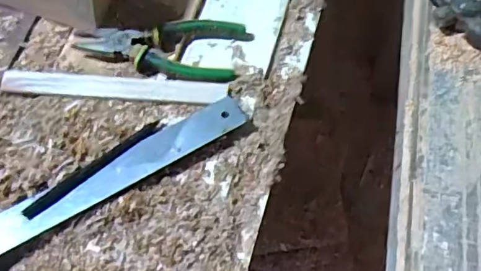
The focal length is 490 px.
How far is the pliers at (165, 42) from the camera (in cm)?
51.9
